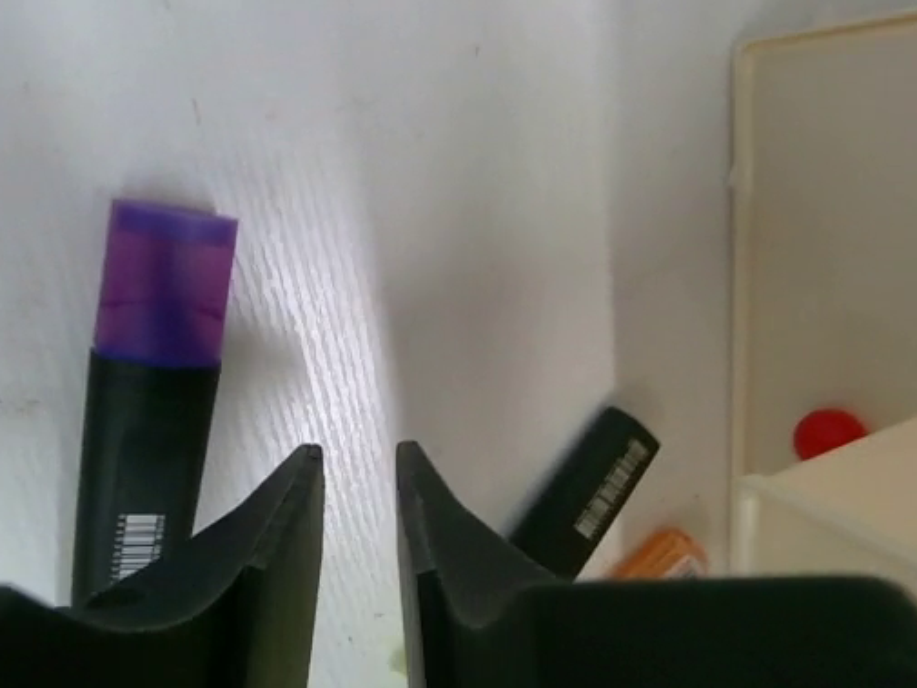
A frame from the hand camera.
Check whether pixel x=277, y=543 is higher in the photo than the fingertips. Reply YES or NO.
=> NO.
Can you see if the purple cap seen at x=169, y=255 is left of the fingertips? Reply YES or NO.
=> YES
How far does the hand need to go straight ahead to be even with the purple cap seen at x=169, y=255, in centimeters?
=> It's 3.2 cm.
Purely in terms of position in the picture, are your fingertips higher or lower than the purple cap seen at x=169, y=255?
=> In the picture, the fingertips appear lower than the purple cap seen at x=169, y=255.
